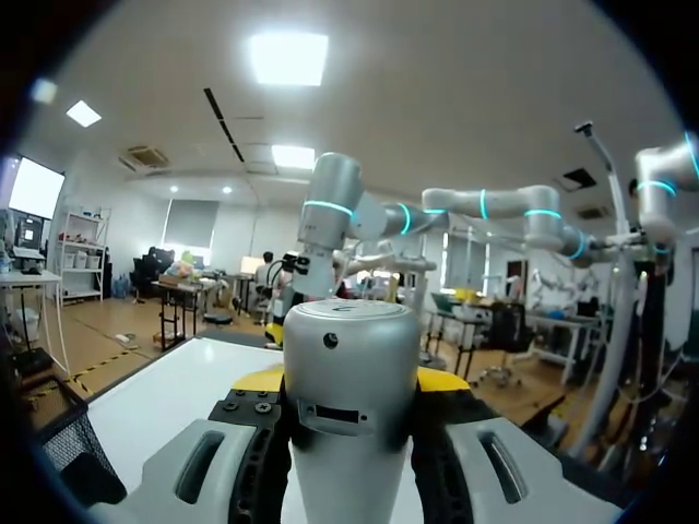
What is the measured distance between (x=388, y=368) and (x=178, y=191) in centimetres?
566.3

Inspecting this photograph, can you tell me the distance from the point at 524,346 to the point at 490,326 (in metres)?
0.51

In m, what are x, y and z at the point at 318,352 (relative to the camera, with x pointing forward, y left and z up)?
(0.070, 0.012, -0.026)

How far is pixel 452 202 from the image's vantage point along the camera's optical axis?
71.3 centimetres

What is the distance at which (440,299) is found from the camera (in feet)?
8.23

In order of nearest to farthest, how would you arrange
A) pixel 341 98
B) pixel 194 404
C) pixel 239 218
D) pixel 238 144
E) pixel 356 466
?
pixel 356 466 < pixel 194 404 < pixel 341 98 < pixel 238 144 < pixel 239 218

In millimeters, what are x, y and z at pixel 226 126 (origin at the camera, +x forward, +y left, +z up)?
(2103, 1567, 1762)

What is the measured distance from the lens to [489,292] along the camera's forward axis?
460.8 centimetres

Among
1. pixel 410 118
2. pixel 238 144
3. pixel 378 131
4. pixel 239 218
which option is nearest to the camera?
pixel 410 118

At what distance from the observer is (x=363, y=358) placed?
0.225 ft

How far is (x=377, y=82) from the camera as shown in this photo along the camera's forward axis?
59.56 inches

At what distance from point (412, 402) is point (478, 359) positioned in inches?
142.06

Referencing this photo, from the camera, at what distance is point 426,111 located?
1.81m

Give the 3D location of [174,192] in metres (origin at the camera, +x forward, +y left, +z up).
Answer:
(3.826, 4.071, 1.748)

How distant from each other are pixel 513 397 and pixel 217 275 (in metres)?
5.00

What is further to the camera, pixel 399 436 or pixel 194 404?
pixel 194 404

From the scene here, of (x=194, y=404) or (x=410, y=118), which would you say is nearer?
(x=194, y=404)

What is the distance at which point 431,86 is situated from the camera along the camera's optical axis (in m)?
1.45

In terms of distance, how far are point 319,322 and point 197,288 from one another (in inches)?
82.50

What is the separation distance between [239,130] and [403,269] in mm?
2559

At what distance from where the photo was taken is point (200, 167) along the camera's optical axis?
10.336 ft

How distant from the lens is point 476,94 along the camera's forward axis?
1368 mm

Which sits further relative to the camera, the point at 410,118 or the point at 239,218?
the point at 239,218
